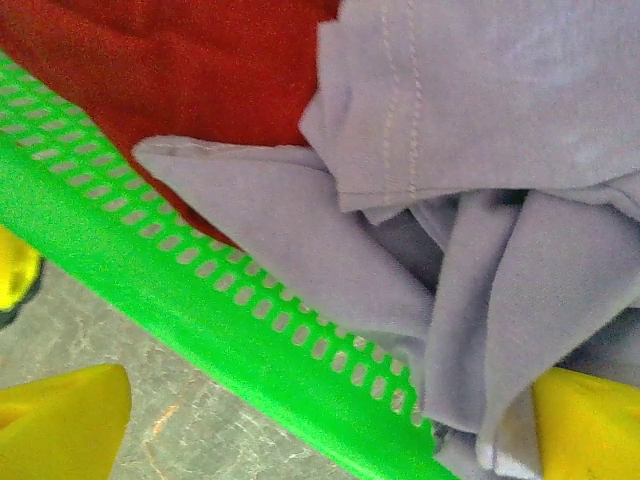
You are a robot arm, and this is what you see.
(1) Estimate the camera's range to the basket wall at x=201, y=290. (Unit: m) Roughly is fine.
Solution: 0.12 m
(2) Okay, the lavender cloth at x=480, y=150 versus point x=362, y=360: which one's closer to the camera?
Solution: The lavender cloth at x=480, y=150
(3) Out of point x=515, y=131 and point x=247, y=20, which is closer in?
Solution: Point x=515, y=131
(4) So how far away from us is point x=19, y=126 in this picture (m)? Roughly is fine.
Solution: 0.13 m
